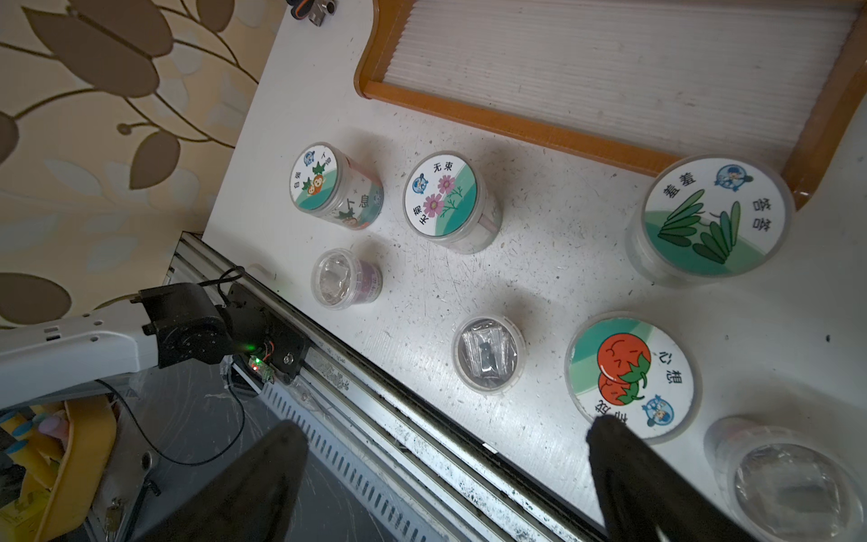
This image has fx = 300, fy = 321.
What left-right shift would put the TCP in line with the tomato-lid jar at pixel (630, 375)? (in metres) Right by 0.130 metres.
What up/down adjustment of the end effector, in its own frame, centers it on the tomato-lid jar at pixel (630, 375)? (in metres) Down by 0.070 metres.
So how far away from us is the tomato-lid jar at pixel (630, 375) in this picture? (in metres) 0.210 metres.
